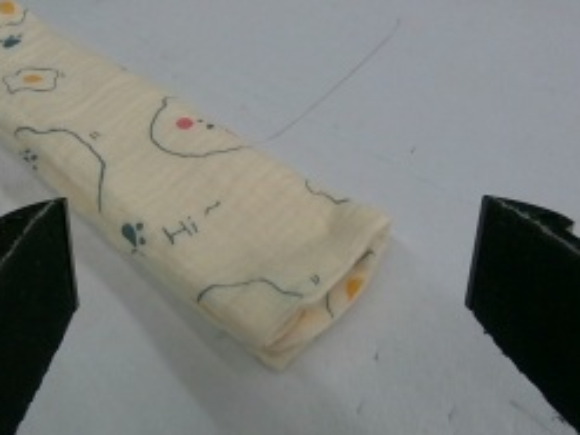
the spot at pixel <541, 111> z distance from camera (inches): 9.8
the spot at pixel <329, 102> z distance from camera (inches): 10.3
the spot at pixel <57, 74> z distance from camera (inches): 10.0
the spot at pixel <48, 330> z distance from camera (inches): 3.3
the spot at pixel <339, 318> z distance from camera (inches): 7.6
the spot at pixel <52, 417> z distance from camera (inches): 6.8
